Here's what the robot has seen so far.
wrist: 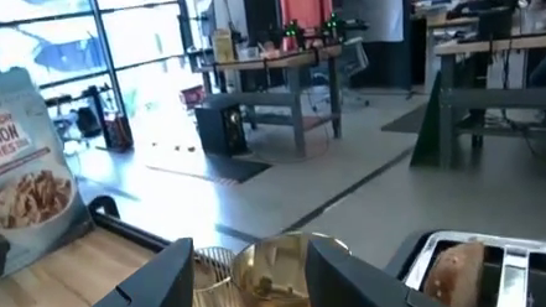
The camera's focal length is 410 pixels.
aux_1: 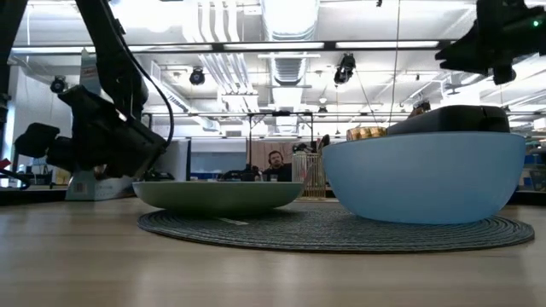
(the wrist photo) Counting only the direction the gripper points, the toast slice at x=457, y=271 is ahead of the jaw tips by 0.070 m.
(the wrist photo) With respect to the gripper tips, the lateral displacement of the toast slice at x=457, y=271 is 0.100 m to the right.
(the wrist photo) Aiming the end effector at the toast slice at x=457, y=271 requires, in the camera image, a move down.
